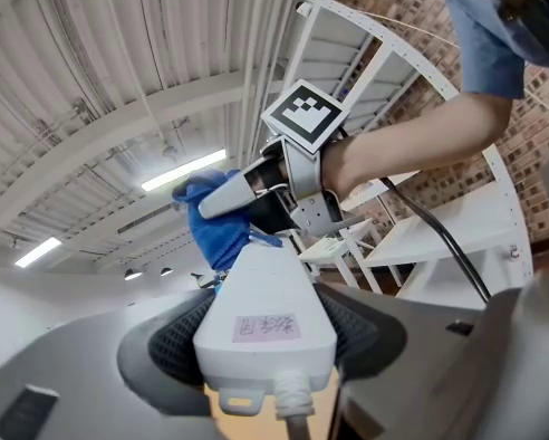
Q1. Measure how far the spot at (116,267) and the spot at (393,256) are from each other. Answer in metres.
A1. 5.55 meters

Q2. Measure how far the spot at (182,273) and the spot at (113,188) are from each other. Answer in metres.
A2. 2.75 meters

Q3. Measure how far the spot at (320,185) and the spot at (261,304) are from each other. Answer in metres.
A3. 0.12 meters

